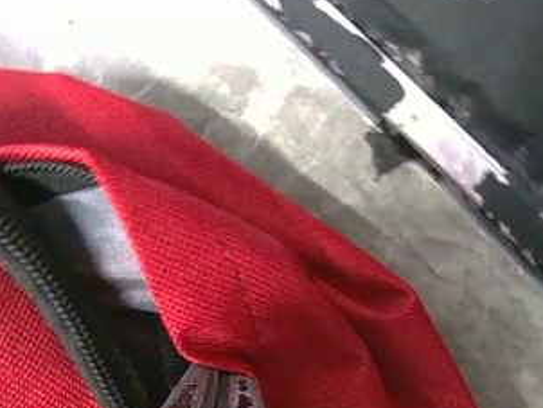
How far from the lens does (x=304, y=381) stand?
14.1 cm

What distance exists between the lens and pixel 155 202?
0.460 feet

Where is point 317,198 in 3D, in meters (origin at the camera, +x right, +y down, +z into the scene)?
(0.012, -0.001, 0.181)

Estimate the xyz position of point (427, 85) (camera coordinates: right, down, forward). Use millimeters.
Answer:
(34, -25, 158)

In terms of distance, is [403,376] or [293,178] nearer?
[403,376]

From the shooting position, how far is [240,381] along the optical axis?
0.12m

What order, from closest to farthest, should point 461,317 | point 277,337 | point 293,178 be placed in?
1. point 277,337
2. point 461,317
3. point 293,178

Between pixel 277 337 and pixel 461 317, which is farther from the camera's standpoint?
pixel 461 317

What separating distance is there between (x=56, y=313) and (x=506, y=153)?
0.10 m

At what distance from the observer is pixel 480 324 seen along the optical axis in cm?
15.8

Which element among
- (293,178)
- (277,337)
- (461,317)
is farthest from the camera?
(293,178)

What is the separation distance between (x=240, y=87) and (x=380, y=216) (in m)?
0.05

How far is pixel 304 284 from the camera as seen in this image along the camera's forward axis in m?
0.14

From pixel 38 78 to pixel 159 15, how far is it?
0.149 ft

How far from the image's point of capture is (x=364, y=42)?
0.17 metres

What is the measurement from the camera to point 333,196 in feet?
0.58

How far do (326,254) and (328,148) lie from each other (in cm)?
3.0

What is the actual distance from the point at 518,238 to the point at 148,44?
0.12m

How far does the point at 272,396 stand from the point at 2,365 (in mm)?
58

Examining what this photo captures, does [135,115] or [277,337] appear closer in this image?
[277,337]

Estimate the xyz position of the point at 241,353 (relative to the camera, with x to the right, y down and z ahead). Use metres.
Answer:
(-0.006, 0.029, 0.135)

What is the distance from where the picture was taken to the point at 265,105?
18.7cm

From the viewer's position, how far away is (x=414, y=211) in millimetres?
164
